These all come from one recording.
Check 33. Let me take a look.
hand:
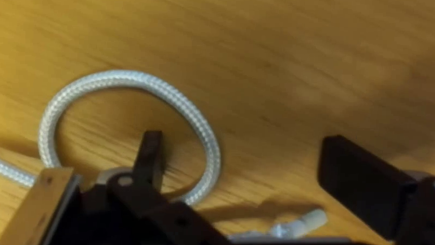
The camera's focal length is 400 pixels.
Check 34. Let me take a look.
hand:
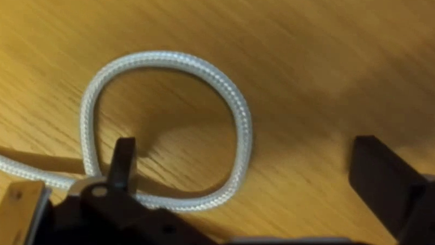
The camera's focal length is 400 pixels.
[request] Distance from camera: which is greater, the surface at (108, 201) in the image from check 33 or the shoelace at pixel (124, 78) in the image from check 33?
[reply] The shoelace at pixel (124, 78) in the image from check 33.
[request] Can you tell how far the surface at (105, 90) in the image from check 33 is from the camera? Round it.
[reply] It's roughly 15 cm from the lens.
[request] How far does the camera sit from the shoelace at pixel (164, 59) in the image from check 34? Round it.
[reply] 15 cm or so.
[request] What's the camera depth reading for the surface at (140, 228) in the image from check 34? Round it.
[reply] About 9 cm.
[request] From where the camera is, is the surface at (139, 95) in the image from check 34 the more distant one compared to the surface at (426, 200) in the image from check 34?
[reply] Yes
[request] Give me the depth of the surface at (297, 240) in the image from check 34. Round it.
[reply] Maybe 10 cm.
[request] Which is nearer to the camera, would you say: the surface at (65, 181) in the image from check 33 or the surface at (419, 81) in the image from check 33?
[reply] The surface at (65, 181) in the image from check 33 is in front.
